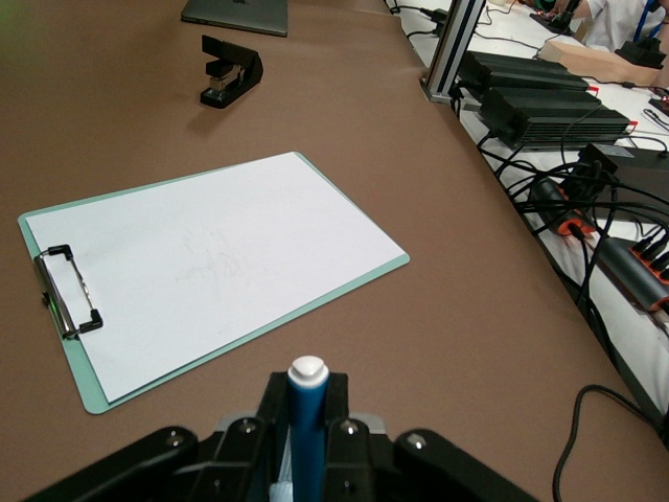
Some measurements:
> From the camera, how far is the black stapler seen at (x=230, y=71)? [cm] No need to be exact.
About 58 cm.
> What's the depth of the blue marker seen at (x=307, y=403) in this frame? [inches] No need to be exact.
About 6 in.
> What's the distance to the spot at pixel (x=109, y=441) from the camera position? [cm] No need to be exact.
About 25 cm.
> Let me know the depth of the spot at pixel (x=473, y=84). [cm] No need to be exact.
About 81 cm.
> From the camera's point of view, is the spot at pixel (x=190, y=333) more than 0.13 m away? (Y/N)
Y.
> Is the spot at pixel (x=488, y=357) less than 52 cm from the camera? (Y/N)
Y.
